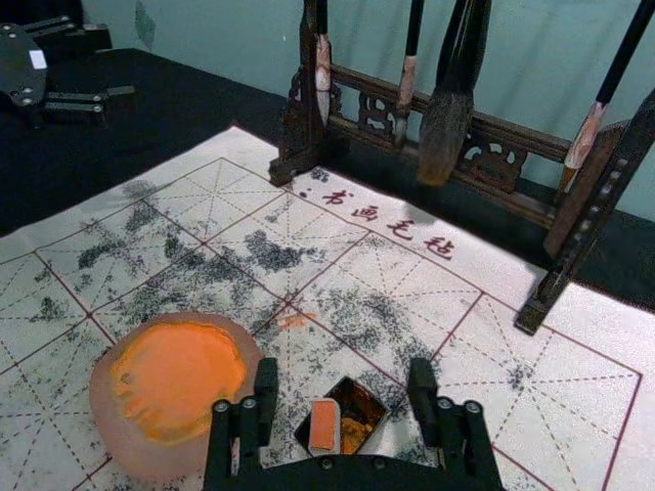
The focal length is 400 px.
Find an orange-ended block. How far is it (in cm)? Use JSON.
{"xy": [324, 426], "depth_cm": 15.2}
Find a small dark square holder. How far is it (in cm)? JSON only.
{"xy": [365, 405], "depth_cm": 19.7}
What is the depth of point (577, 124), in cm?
34.1
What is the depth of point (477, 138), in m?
0.272
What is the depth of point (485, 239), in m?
0.325
